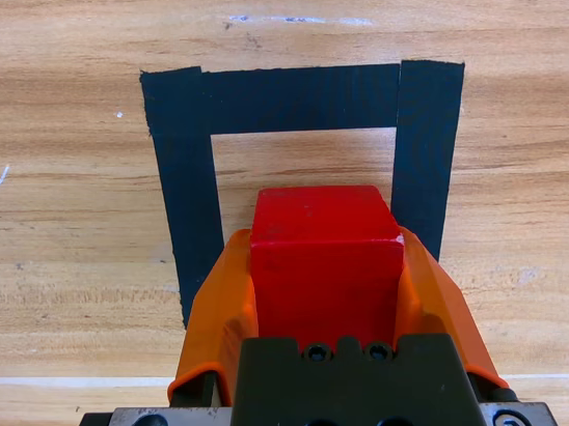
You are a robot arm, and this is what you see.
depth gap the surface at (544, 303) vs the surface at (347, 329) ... 4 centimetres
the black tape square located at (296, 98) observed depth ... 13 centimetres
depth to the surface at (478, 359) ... 9 centimetres
